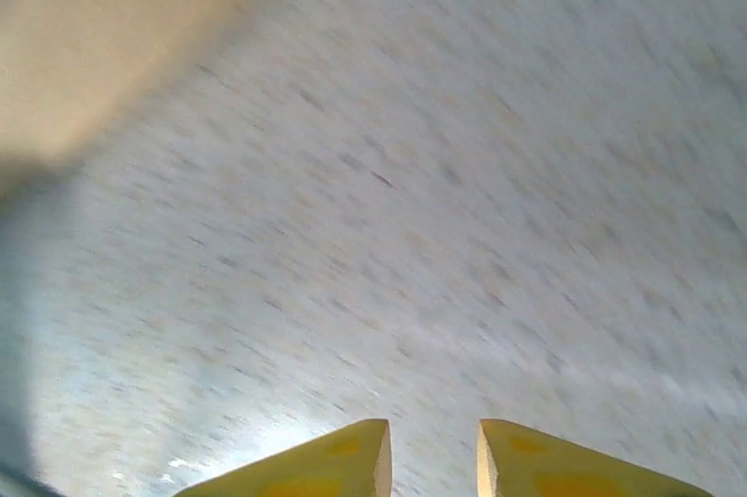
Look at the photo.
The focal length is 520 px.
Tool tip moves 200 mm along its heading. Still short of the box seen at column 118, row 21 afterwards? Yes or no?

no

Sideways and up-down adjustment to point the claw at the box seen at column 118, row 21, in mm? Roughly is fine. Count right and up as positive.

-110, 65

